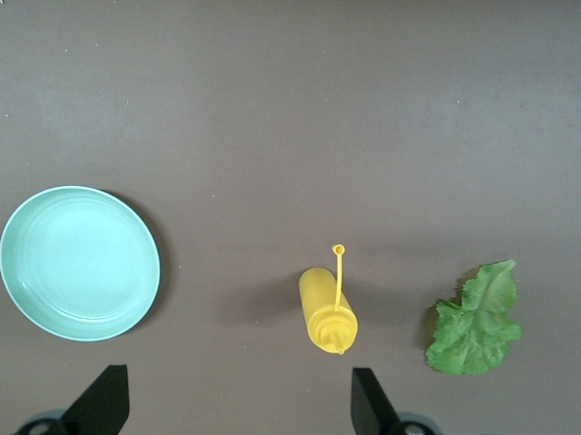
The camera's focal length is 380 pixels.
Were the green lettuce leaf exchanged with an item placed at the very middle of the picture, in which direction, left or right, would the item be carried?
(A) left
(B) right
(B) right
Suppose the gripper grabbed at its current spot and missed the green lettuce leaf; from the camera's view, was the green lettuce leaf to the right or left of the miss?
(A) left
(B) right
(B) right
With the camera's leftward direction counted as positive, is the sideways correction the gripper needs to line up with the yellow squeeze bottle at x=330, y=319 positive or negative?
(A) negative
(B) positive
(A) negative
